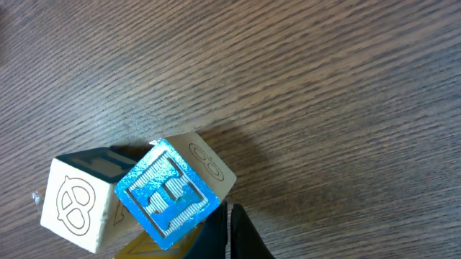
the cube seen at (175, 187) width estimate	3.9 cm
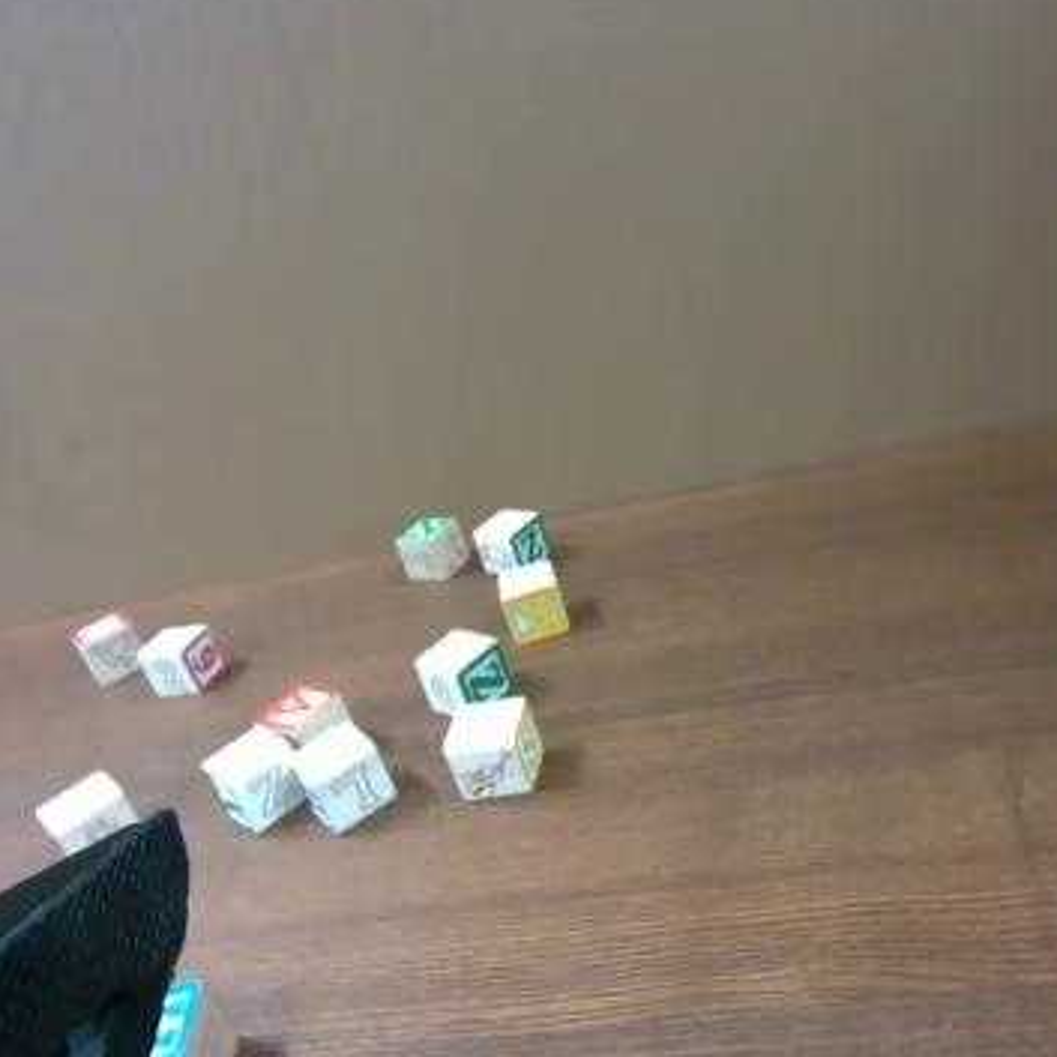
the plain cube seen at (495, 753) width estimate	3.8 cm
